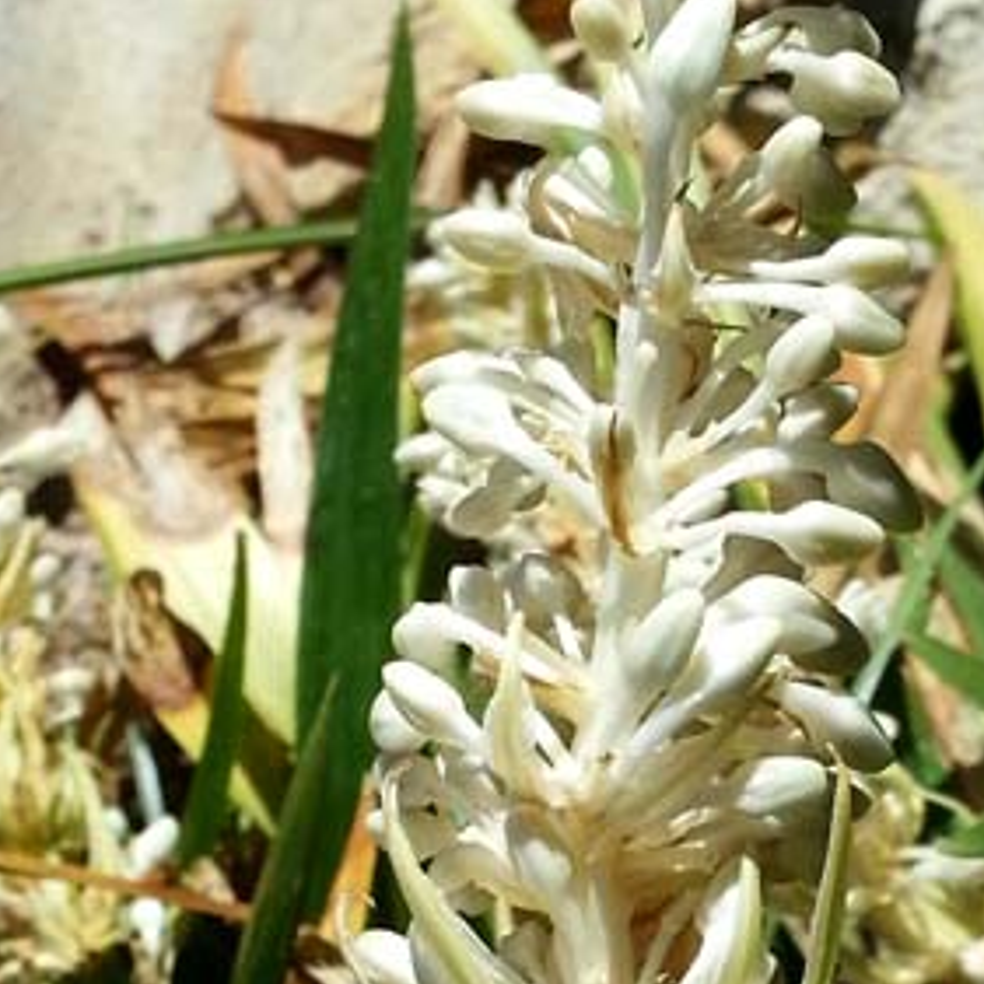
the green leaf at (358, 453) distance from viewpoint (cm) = 44.8
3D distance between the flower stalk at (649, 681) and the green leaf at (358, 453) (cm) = 18.3
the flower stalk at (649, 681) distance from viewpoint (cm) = 27.1
